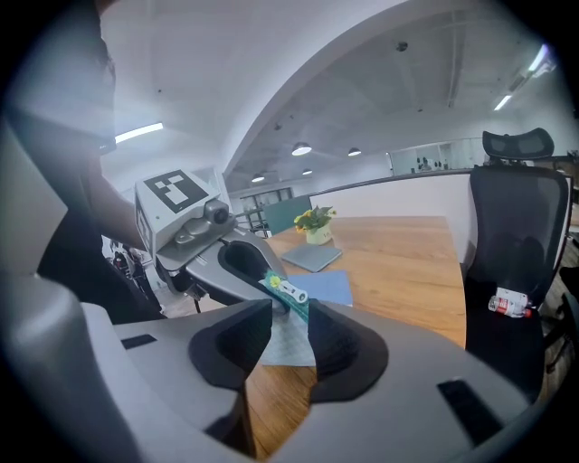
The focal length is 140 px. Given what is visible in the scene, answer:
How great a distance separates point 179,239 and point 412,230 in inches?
28.84

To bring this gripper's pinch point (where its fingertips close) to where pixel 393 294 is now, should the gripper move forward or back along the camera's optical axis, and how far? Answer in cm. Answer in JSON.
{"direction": "forward", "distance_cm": 13.5}

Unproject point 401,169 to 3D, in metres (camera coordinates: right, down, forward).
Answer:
(4.350, -2.456, 4.246)

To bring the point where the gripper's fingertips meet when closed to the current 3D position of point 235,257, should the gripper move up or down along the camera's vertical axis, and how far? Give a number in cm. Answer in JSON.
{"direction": "up", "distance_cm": 2.3}

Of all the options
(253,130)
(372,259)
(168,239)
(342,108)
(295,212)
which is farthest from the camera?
(342,108)

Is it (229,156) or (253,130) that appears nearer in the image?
(253,130)

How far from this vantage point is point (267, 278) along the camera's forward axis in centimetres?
13.0

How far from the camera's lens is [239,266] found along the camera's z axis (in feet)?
0.515

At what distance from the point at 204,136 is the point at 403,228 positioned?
12.459ft

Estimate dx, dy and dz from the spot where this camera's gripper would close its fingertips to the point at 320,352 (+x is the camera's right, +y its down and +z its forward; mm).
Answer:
(28, 34, -28)

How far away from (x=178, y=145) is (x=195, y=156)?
18.40 inches

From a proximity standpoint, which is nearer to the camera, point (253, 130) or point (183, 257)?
point (183, 257)

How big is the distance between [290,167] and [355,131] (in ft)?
8.640

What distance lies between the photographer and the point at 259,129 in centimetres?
175.7

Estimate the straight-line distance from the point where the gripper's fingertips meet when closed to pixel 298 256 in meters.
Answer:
0.461

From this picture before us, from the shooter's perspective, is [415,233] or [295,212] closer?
[415,233]

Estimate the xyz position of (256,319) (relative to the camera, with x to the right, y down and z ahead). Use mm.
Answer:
(-22, 57, 78)

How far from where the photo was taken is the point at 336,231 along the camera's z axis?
76.3cm

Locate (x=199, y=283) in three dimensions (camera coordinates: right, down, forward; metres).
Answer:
(-0.085, 0.048, 0.109)

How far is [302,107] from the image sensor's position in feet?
8.468

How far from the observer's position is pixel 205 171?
2814 mm

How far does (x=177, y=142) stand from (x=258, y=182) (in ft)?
10.250

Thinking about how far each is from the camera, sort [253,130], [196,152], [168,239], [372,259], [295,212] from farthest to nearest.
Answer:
[196,152]
[253,130]
[295,212]
[372,259]
[168,239]

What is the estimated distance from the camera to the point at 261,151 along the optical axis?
12.999 ft

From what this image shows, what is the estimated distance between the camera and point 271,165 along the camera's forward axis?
4.784m

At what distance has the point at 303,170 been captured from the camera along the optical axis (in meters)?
5.020

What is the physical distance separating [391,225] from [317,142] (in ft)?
14.844
